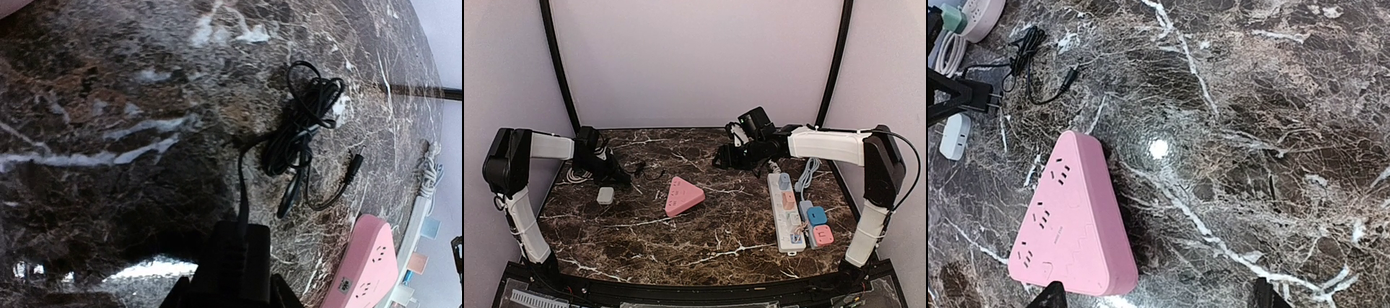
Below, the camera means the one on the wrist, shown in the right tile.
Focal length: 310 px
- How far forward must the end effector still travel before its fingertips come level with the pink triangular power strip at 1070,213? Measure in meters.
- 0.111 m.
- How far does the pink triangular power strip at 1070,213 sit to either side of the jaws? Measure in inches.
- Looks like 2.5 in left.
